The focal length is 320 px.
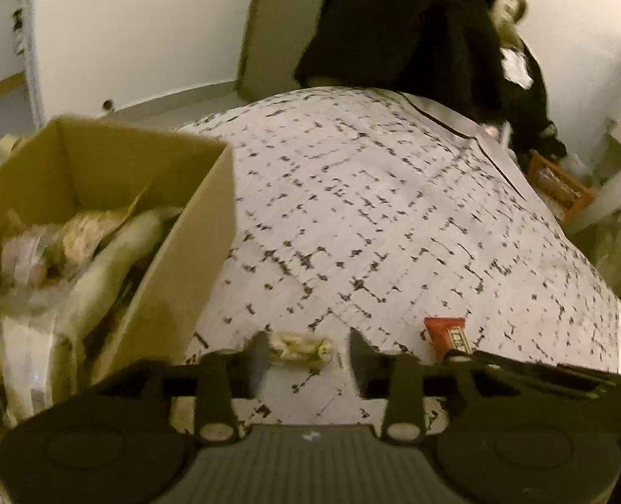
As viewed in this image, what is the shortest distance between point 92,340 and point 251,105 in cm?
33.4

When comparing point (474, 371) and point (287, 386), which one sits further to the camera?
point (287, 386)

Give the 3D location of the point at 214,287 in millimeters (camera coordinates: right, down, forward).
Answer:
(-68, 25, 220)

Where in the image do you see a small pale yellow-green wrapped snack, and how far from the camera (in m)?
[298, 349], 0.191 m

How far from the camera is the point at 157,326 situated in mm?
121

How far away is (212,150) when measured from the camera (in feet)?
0.569

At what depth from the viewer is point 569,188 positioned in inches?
14.96

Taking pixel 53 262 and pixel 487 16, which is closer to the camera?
pixel 53 262

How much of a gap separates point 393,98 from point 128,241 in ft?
1.551

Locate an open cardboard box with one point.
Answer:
(172,251)

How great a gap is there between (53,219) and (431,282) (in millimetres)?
317

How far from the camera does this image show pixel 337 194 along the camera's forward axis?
0.306m

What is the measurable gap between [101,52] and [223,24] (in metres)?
0.542

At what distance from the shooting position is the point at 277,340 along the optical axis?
0.195 meters

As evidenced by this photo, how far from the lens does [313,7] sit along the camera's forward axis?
0.944 meters

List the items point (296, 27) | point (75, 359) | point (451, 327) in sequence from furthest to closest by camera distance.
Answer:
point (296, 27), point (451, 327), point (75, 359)

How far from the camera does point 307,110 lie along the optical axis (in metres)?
0.387

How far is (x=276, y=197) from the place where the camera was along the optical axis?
0.287 m

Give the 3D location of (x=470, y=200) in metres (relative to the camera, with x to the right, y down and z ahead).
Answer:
(0.194, -0.064, 0.350)
